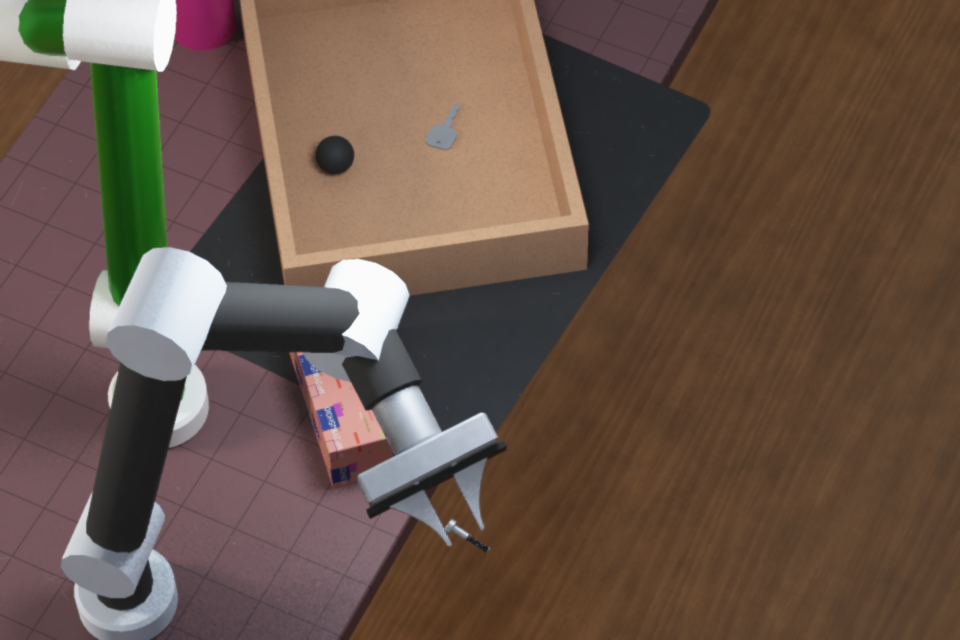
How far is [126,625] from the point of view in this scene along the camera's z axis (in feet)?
8.087

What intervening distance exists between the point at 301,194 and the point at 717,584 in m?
0.826

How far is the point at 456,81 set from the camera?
112.82 inches

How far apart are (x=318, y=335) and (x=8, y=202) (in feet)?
2.302

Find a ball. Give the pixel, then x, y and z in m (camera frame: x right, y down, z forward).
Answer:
[334,154], at (-0.147, -0.168, 2.767)

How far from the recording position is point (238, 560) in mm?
2542

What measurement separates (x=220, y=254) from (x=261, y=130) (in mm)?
131

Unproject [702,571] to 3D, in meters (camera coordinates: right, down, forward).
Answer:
(0.269, 0.304, 3.305)

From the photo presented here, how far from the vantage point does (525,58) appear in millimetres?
2863

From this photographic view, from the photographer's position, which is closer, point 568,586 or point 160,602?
point 160,602

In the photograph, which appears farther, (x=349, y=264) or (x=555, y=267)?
(x=555, y=267)

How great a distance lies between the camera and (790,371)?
11.385 feet

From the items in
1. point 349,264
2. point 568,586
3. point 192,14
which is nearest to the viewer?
point 349,264

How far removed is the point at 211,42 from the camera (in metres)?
2.891

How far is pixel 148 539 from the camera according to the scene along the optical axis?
2413mm

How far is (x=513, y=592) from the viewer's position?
329.2 cm

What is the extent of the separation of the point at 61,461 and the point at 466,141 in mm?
544

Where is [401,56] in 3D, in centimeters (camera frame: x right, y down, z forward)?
(-8.3, -27.8, 288.6)
